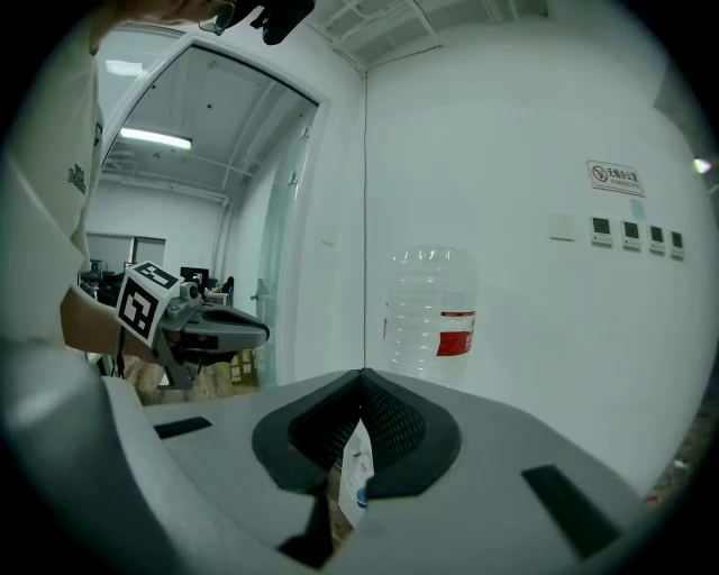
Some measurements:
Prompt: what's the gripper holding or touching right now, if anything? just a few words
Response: a thin white piece of paper or packaging

Prompt: Estimate the distance from the camera to the spot at (287, 363).
Response: 0.785m

Prompt: Given 0.7m, is the bottle at pixel (433, 315) nearer the camera than that? Answer yes or no.
Response: Yes

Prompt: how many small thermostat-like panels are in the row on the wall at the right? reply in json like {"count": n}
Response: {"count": 4}

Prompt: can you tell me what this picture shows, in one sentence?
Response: a fisheye view from a grey gripper in a white-walled office, with a big clear plastic water jug ahead, a person holding another gripper with black and white markers on the left, and a glass doorway into another room.

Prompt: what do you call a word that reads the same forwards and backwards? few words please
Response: a palindrome

Prompt: With the spot at (410, 366) as zero, what's the depth of the spot at (262, 169)?
Response: 2.009m

Prompt: Which is nearest the camera out of the spot at (294, 320) and the spot at (453, 297)?
Response: The spot at (453, 297)

